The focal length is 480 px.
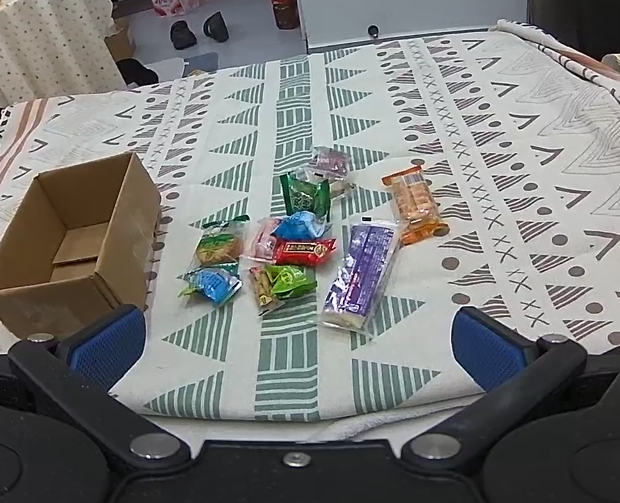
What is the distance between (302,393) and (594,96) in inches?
20.90

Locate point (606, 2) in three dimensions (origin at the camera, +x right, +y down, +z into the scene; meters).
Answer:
(0.552, -0.435, 0.661)

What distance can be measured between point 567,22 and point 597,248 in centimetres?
55.8

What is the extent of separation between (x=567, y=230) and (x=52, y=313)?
524 millimetres

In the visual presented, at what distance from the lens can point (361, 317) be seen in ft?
1.364

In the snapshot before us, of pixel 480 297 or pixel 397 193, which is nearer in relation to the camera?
pixel 480 297

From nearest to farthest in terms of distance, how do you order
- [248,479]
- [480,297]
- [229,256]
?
[248,479] → [480,297] → [229,256]

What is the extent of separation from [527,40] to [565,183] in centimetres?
41.3

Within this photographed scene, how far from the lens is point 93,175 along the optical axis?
53.2cm

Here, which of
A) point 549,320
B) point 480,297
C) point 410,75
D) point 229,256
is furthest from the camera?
point 410,75

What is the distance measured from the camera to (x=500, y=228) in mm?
474

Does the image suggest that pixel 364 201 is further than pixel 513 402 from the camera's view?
Yes

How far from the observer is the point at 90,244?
1.838ft

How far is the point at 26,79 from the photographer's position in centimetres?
95.2

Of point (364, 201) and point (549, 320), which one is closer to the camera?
point (549, 320)

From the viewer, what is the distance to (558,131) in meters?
0.559

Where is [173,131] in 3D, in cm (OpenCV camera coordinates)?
(-22.7, -19.5, 75.0)

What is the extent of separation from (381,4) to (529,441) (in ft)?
6.058

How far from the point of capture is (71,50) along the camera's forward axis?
3.414 ft

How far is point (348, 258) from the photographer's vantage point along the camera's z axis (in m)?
0.449

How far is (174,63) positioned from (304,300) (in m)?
1.880

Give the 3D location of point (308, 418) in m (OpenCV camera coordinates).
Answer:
(-0.001, 0.137, 0.373)

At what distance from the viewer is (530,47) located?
0.686 metres
